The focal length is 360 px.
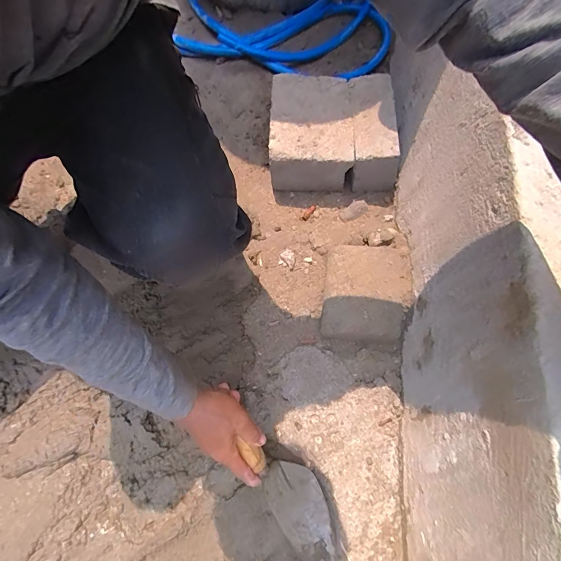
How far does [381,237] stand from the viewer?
2.062ft

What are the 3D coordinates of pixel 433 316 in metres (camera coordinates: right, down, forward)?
(0.212, 0.050, 0.492)

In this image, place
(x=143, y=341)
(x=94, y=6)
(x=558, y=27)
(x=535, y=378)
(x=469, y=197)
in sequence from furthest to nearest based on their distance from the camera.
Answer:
1. (x=469, y=197)
2. (x=143, y=341)
3. (x=535, y=378)
4. (x=94, y=6)
5. (x=558, y=27)

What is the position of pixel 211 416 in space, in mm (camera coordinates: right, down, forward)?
(-81, 160, 418)

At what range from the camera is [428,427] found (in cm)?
47.3

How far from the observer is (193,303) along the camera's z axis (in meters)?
0.634

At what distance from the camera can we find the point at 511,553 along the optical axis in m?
0.304

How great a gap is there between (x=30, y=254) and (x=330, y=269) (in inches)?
16.44

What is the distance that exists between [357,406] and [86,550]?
17.39 inches

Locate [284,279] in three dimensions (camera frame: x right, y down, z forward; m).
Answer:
(0.007, -0.002, 0.659)

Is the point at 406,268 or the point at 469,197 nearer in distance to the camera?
the point at 469,197

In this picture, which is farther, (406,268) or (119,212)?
(406,268)

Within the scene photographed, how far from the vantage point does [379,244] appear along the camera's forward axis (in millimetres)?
625

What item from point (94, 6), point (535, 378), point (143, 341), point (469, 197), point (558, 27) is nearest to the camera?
point (558, 27)

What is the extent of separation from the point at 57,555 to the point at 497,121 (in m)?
0.786

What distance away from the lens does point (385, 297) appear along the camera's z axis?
57.3cm

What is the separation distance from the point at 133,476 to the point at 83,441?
9.5cm

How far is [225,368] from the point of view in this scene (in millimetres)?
588

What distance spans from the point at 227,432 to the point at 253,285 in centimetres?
27.9

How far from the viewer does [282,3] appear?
828 millimetres

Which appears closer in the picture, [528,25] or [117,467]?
[528,25]

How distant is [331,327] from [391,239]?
189 millimetres

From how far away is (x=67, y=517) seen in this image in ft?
1.685
